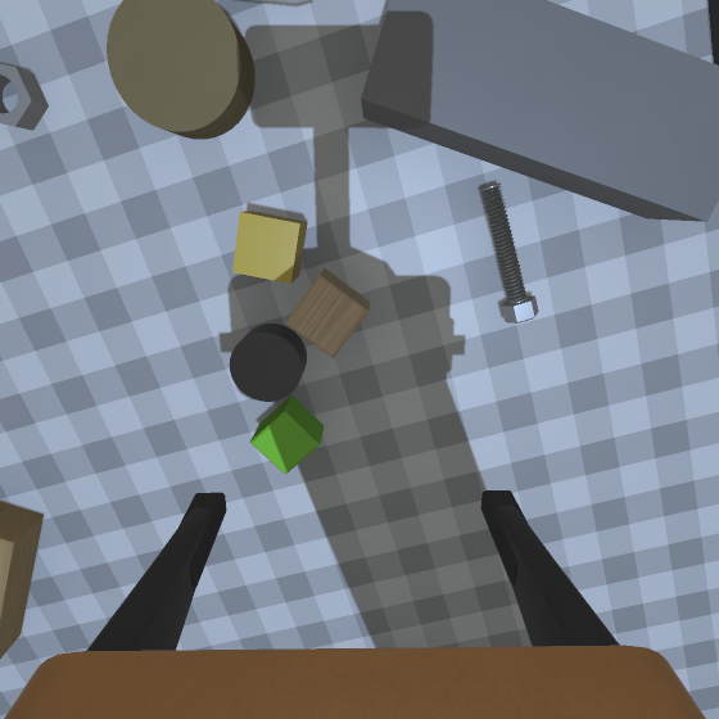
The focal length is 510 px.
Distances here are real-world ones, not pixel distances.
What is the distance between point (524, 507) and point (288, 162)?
0.239 m

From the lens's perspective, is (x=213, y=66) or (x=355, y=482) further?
(x=355, y=482)

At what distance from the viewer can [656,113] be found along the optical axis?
200 mm

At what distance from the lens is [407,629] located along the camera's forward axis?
0.338 metres

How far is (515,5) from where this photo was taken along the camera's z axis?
191 millimetres

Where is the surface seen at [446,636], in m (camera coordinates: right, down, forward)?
(0.058, 0.184, 0.339)

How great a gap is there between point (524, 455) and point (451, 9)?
225mm

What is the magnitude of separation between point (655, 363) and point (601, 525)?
0.344 feet

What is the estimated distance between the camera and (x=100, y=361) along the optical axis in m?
0.289

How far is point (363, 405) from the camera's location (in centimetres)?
29.2

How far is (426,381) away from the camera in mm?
287

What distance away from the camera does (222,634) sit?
344mm

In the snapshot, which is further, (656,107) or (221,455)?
(221,455)

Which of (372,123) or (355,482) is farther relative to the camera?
(355,482)

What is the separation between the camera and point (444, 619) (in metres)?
0.335

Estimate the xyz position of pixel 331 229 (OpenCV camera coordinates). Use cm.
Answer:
(-1.4, -6.8, 26.4)

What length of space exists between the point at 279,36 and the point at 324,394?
0.181 meters
